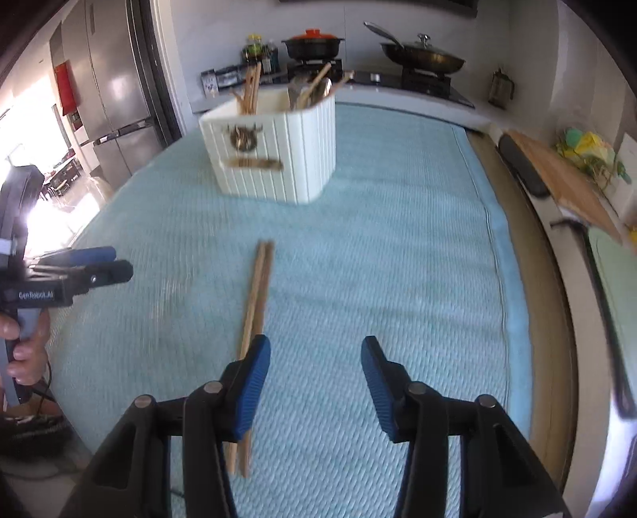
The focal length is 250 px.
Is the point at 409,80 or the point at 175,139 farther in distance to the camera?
the point at 175,139

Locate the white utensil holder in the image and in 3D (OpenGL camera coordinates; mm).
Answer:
(278,147), at (-39, 141, -242)

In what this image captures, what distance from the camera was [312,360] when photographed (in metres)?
0.196

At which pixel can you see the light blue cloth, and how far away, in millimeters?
[398, 259], 252 millimeters

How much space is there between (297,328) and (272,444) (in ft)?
0.337

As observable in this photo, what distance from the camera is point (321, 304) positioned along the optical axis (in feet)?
0.741

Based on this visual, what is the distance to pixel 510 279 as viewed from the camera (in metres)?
0.225

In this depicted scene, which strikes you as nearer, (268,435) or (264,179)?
(268,435)

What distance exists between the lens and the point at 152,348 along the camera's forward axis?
203 mm

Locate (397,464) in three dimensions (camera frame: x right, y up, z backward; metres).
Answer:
(0.063, -0.144, -0.138)

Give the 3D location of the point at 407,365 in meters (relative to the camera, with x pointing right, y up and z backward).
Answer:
(0.078, -0.076, -0.185)

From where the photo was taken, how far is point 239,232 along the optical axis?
11.33 inches

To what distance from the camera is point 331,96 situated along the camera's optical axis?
0.249 m

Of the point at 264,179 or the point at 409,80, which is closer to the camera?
the point at 264,179

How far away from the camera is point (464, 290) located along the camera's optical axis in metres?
0.222

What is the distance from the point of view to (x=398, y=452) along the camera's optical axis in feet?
0.470

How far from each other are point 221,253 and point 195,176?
0.233 metres

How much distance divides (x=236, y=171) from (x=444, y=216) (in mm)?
283

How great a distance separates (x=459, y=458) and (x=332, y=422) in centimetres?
11.5
